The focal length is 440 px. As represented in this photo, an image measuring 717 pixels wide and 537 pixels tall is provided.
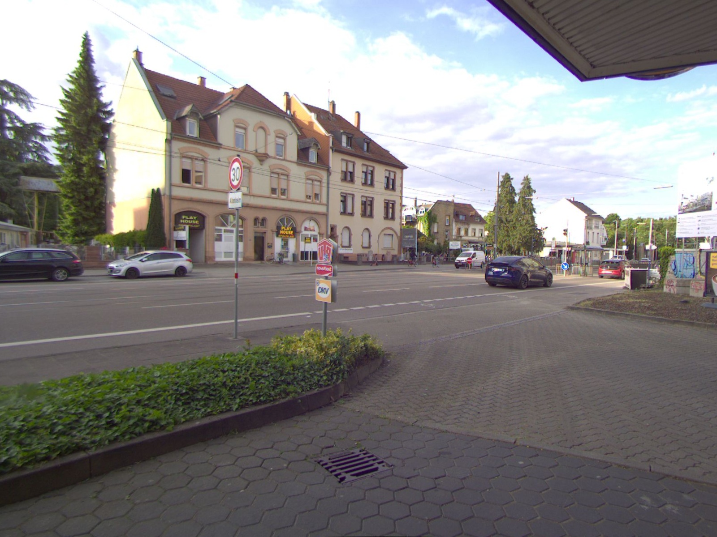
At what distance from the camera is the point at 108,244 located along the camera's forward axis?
3748cm

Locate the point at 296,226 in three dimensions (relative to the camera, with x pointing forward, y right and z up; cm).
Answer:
(4237, -581, 385)

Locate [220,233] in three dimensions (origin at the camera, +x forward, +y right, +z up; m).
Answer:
(37.03, -11.29, 2.78)

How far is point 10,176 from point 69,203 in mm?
31977

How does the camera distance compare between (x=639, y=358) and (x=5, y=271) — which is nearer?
(x=639, y=358)

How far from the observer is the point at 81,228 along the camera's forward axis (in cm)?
4073

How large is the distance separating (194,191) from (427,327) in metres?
29.7

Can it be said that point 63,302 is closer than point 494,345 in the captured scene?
No

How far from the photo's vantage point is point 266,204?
130ft

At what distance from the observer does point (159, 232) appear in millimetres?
32836

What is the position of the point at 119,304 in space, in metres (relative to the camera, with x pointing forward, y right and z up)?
(12.63, -6.60, -0.96)

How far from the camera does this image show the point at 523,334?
9053mm

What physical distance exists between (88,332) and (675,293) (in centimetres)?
1816

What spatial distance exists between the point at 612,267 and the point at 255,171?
3034cm

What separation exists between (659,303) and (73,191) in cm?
4480

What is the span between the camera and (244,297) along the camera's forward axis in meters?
14.6

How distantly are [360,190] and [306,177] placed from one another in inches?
296

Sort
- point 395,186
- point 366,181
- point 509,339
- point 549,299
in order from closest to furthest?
1. point 509,339
2. point 549,299
3. point 366,181
4. point 395,186

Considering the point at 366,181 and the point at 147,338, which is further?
the point at 366,181

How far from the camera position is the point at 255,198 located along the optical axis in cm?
3892

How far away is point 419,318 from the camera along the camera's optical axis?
37.1 ft

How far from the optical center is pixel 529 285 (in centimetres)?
2240

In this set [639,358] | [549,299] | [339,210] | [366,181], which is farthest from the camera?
[366,181]
